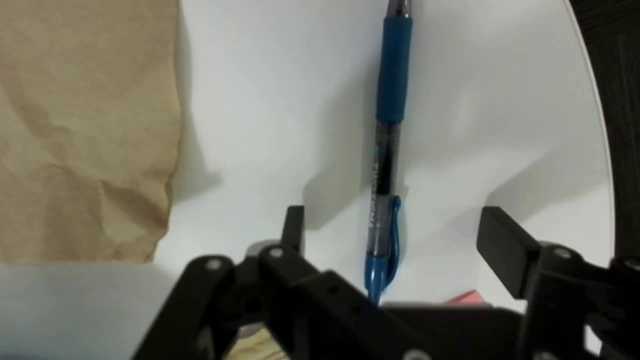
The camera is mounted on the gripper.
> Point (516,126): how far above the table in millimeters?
Point (516,126) is 0 millimetres above the table.
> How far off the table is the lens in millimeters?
The camera is 157 millimetres above the table.
